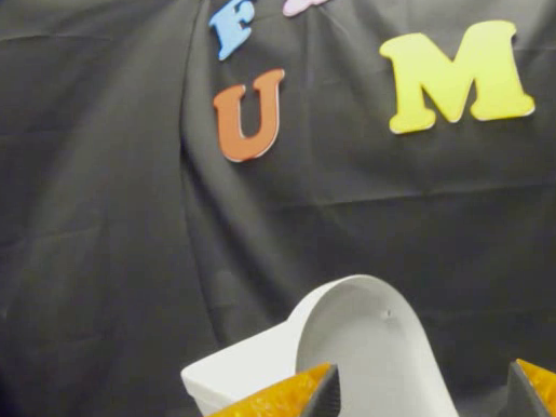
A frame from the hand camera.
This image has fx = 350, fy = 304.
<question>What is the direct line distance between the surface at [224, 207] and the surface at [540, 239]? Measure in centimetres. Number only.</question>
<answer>102.8</answer>
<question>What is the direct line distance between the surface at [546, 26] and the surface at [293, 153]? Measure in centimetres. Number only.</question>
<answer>87.0</answer>
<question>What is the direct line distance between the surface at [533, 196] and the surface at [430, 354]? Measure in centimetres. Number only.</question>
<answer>54.8</answer>
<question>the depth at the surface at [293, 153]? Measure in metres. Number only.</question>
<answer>1.112</answer>
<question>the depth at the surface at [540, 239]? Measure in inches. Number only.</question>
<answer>27.7</answer>
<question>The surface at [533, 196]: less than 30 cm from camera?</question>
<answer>no</answer>
